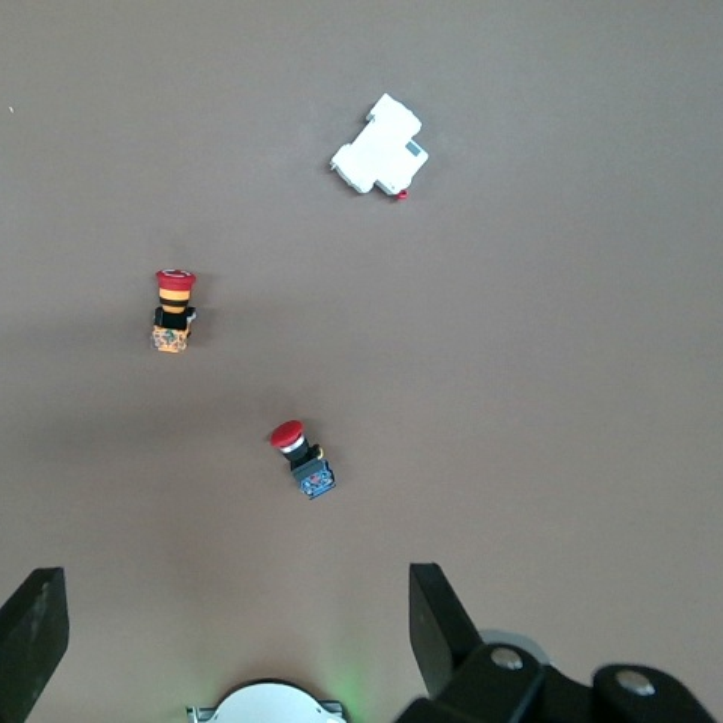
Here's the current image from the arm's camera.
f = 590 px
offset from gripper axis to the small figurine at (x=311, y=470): right: 5.1 cm / down: 10.0 cm
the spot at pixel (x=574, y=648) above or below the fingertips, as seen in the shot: below
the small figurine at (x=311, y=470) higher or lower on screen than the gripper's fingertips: higher
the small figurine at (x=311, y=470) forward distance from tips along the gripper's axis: 42.6 cm
